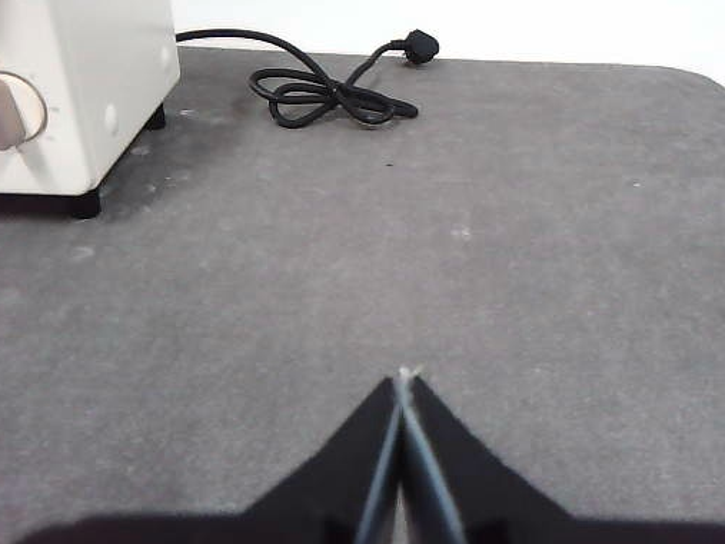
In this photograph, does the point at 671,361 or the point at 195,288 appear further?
the point at 195,288

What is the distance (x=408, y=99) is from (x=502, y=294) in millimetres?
319

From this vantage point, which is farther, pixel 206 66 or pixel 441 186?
pixel 206 66

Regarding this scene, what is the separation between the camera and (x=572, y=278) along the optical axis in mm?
375

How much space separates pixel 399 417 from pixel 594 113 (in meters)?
0.574

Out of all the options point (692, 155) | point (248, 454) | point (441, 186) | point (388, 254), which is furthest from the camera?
point (692, 155)

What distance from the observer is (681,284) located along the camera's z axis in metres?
0.372

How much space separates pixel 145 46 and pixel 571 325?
1.110ft

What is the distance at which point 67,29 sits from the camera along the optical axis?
1.120 feet

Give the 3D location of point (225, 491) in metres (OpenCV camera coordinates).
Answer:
(-0.052, 0.083, 0.250)

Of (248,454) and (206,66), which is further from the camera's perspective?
(206,66)

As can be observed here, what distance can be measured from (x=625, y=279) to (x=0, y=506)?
32.6cm

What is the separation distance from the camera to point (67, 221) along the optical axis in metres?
0.409

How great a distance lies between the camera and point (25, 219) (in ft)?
1.342

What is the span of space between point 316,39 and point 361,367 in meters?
0.519

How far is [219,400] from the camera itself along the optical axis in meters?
0.289

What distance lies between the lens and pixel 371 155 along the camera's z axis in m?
0.512

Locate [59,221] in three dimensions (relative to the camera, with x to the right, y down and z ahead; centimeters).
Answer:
(-18.5, -3.1, 40.9)

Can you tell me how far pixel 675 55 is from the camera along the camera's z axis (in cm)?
71.1

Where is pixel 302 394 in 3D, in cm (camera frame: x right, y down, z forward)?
(-2.7, 5.5, 29.3)

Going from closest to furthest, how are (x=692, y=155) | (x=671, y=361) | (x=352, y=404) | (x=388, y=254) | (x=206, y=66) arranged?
(x=352, y=404)
(x=671, y=361)
(x=388, y=254)
(x=692, y=155)
(x=206, y=66)

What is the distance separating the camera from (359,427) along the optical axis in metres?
0.103

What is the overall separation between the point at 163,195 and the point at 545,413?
0.288 meters
